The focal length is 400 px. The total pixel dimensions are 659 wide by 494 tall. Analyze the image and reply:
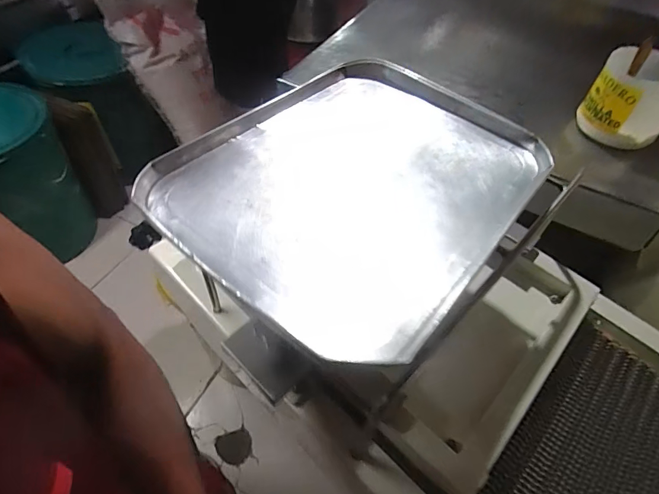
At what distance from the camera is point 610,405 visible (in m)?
0.55

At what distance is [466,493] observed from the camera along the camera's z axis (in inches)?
17.73

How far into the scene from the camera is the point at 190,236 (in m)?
0.42

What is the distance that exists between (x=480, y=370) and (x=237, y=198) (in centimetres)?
41.8

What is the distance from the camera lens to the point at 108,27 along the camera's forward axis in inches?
49.98

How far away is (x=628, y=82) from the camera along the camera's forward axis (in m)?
0.74

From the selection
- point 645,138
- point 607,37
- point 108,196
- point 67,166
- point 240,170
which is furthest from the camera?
point 108,196

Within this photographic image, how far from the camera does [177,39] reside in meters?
1.39

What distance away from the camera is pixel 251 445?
3.829 feet

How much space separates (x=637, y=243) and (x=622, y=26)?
780 millimetres

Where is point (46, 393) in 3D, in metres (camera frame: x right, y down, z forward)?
(-0.151, 0.078, 0.213)

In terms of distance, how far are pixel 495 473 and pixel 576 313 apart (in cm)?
25.6

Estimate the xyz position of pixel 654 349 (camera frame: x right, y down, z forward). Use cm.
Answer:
(51.0, 16.1, 62.6)

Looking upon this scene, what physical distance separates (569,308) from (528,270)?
0.08 metres

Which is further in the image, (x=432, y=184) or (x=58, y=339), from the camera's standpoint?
(x=432, y=184)

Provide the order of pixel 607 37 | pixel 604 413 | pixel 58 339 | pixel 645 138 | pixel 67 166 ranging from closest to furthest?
pixel 58 339 < pixel 604 413 < pixel 645 138 < pixel 607 37 < pixel 67 166

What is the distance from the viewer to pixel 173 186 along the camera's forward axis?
46.1 cm

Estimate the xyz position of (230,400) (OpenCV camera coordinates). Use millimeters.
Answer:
(-309, 479, 1242)

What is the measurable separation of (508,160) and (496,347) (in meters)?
0.27

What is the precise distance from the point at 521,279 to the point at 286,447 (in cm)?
85.1

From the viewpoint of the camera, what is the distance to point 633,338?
2.106 ft

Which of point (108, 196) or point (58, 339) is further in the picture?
point (108, 196)
